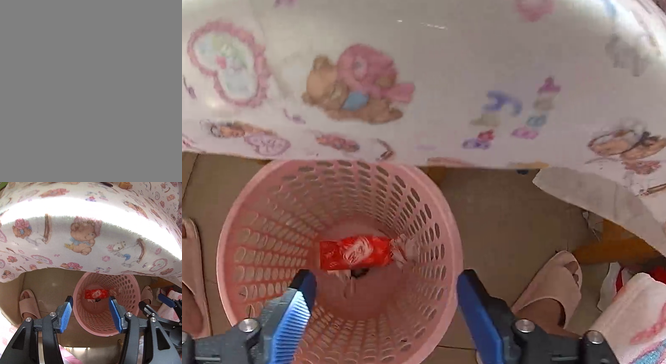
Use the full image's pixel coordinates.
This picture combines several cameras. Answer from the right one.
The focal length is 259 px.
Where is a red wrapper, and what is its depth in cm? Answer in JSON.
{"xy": [353, 252], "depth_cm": 41.3}
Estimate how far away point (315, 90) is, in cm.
6.9
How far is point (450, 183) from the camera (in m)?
0.460
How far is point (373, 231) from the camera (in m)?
0.435
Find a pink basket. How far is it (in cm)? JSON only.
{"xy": [240, 259], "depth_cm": 24.8}
